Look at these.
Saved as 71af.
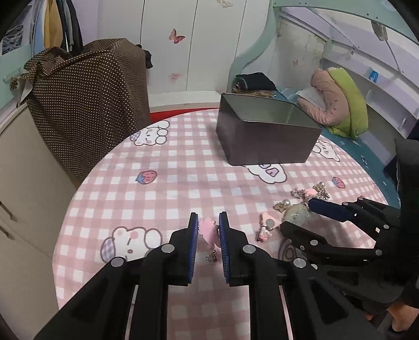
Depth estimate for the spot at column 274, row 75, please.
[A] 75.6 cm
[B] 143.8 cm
B
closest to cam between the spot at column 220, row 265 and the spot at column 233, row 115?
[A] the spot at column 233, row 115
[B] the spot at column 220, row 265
B
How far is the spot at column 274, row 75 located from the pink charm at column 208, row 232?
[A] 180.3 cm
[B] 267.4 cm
A
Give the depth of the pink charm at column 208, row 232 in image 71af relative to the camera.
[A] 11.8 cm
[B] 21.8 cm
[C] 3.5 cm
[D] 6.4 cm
A
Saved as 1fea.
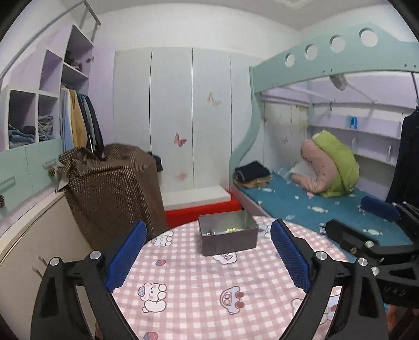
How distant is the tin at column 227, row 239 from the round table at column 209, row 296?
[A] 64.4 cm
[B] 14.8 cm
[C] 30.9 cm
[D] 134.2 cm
B
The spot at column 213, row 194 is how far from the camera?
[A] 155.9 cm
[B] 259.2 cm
A
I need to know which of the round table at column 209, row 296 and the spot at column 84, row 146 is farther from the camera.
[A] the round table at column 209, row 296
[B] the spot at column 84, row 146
B
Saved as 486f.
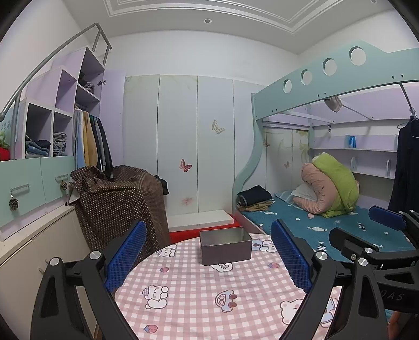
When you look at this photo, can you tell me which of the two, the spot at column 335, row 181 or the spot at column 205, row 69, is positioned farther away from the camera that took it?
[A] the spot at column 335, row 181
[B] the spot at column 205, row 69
B
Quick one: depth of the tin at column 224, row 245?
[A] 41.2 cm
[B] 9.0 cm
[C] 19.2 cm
A
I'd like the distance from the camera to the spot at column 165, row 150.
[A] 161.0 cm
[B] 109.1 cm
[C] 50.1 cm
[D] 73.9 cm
A
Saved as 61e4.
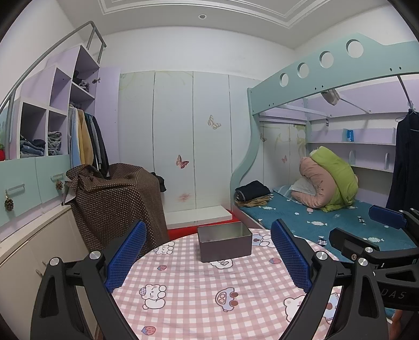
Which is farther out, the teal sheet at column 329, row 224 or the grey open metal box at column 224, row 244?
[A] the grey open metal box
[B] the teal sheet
B
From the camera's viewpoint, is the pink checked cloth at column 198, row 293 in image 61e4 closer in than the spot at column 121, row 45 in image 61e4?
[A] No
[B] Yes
B
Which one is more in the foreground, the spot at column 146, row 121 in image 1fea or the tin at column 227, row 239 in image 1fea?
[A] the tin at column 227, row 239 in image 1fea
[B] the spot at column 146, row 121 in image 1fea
A
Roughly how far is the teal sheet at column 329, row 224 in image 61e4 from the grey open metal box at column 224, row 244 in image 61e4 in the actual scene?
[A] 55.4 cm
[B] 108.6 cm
B
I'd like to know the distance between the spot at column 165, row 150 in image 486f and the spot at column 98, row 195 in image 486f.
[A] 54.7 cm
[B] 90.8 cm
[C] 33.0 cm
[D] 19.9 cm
B
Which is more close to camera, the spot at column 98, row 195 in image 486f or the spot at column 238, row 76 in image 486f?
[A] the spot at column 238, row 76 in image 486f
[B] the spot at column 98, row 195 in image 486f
B
